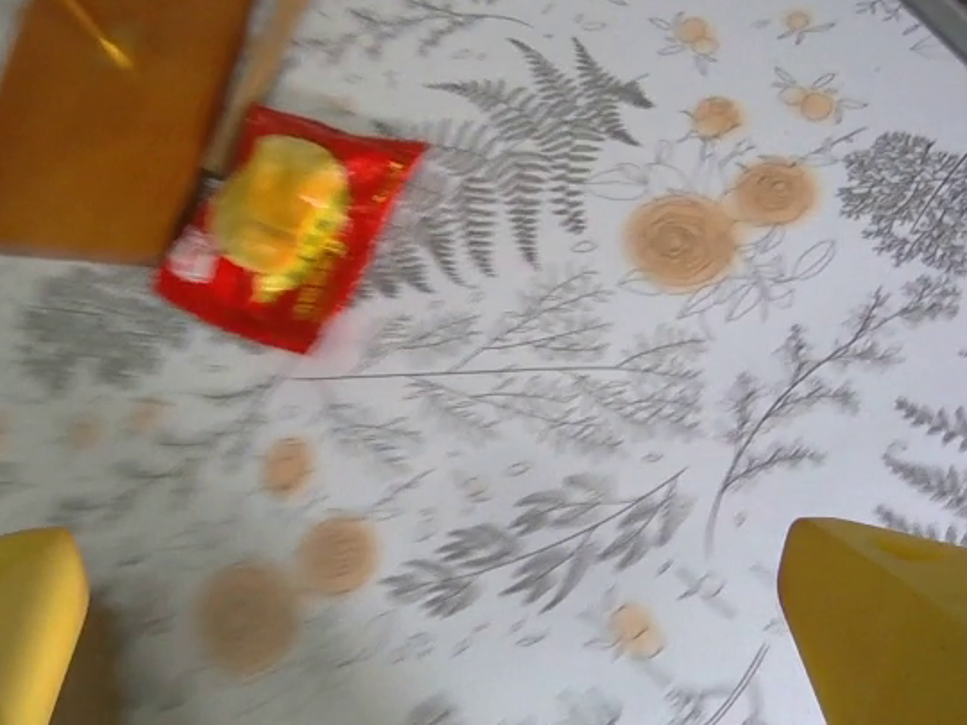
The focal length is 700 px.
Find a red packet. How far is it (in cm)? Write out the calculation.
Pixel: (210, 276)
Edges: (231, 330), (335, 130)
Size in pixels = √((335 − 231)² + (330 − 130)²) = 225 px
Actual size ≈ 9.5 cm
Distance = focal length × actual size / size in pixels = 700 × 9.5 / 225 = 29.6 cm
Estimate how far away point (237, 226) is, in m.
0.28
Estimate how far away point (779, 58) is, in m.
0.29
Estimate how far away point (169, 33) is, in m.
0.33
